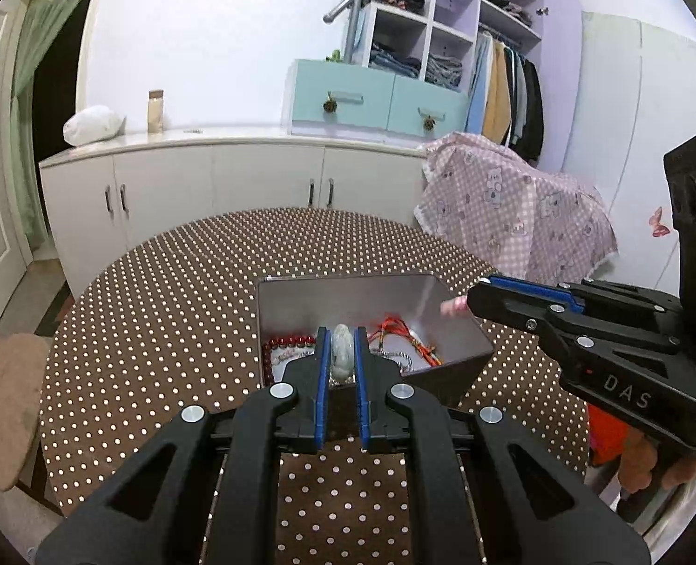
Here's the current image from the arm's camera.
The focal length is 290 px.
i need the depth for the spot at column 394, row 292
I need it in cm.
23.0 cm
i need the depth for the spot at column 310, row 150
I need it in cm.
86.9 cm
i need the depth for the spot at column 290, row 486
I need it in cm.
13.5 cm
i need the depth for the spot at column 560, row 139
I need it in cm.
99.9 cm
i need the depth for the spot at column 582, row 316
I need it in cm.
8.6 cm
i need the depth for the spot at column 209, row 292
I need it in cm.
26.6 cm
